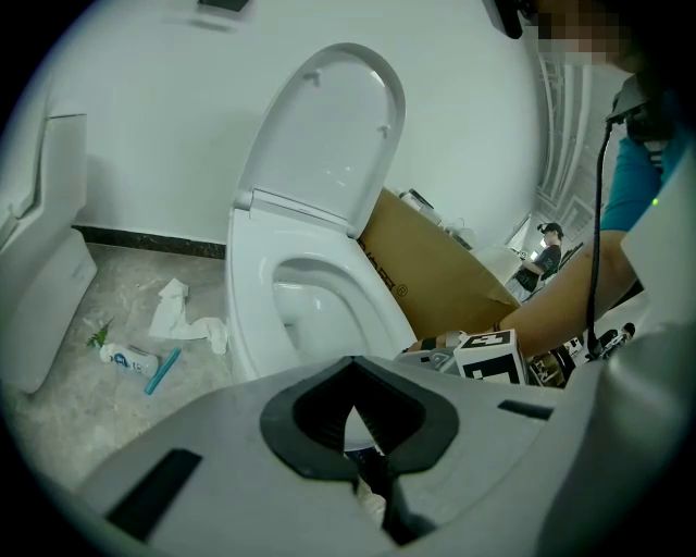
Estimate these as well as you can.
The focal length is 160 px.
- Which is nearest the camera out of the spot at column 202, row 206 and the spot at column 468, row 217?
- the spot at column 202, row 206
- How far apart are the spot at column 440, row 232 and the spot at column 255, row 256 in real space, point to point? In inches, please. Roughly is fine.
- 17 in
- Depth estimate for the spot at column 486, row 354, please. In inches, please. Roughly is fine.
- 5 in
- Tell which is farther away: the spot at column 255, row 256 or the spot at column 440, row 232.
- the spot at column 440, row 232
